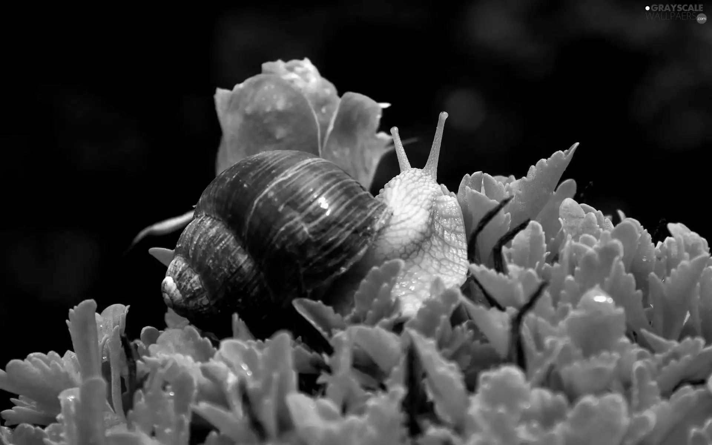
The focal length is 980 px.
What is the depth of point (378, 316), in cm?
18.4
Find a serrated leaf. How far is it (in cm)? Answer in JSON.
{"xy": [442, 381], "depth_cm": 15.8}
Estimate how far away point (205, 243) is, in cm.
21.1
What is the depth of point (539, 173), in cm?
20.7
